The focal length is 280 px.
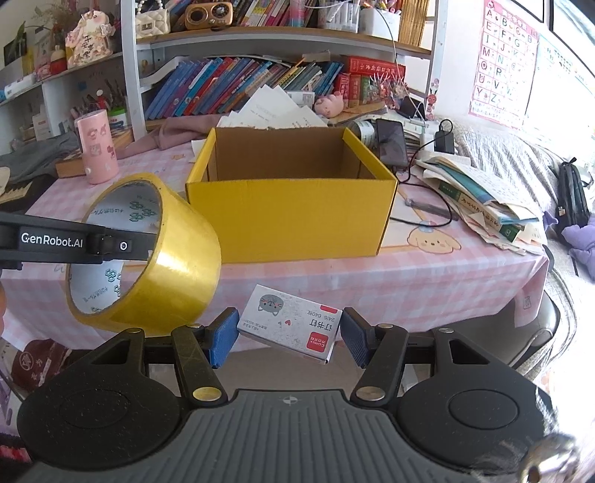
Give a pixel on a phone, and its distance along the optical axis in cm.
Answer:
[391, 143], 62.4 cm

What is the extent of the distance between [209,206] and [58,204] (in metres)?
0.471

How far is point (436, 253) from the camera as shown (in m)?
0.389

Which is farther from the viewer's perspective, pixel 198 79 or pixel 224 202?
pixel 198 79

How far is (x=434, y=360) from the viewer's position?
70 mm

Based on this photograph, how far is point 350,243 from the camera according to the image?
0.355 meters

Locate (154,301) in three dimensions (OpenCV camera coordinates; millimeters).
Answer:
(-55, 22, 103)

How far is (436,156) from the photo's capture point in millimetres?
590

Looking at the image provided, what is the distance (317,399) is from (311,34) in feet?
2.885

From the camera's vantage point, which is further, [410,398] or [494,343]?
[494,343]

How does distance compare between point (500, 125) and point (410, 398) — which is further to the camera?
point (500, 125)

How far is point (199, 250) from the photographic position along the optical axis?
12.4 cm

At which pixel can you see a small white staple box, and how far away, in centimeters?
(294,325), 13.3 centimeters

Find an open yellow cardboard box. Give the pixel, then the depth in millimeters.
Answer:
[294,219], 320 millimeters

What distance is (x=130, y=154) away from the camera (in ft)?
2.119

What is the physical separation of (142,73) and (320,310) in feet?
3.279

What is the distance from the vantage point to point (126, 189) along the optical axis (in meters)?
0.134

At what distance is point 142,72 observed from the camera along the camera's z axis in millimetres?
713

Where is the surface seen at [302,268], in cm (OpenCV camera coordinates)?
(1.7, 2.7, 35.5)

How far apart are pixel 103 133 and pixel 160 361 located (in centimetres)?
61.5

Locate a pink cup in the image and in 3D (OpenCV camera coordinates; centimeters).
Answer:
(97, 149), at (-42.4, -21.9, 48.0)
